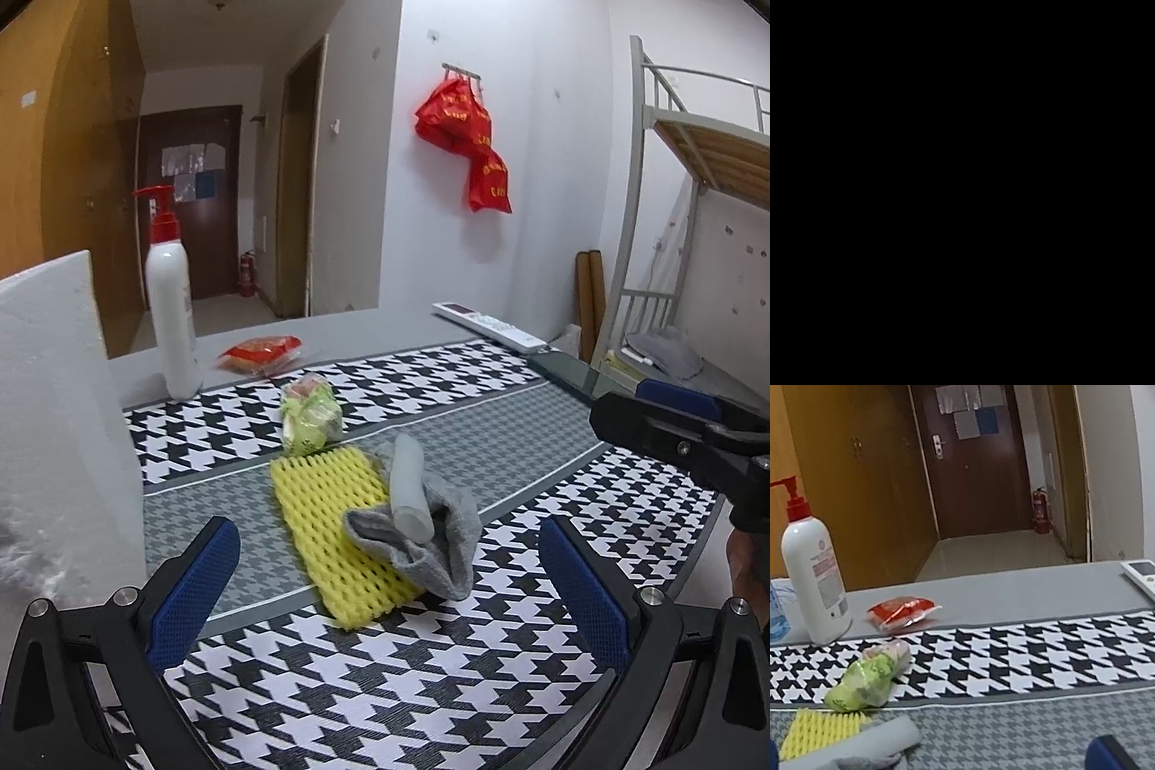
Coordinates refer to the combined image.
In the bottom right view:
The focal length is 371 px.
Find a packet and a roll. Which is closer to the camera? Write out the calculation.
Packet: at (867, 682), depth ~ 28.5 cm
Roll: at (852, 749), depth ~ 21.5 cm
Compare the depths: 21.5 < 28.5
Answer: roll
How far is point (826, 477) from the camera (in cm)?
155.6
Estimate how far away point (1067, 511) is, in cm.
253.6
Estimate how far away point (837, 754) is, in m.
0.208
